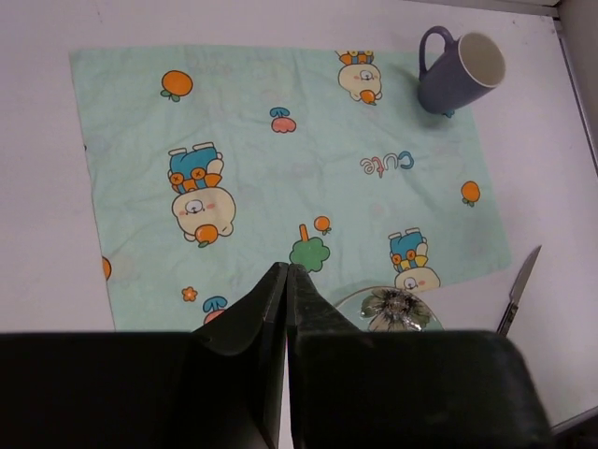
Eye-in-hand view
- How far past the fingertips, in the pointing direction, is the cloth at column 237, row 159 (cm)?
- Approx. 26.6 cm.
- lateral offset of the cloth from the gripper fingers (cm)?
- 7.1 cm left.
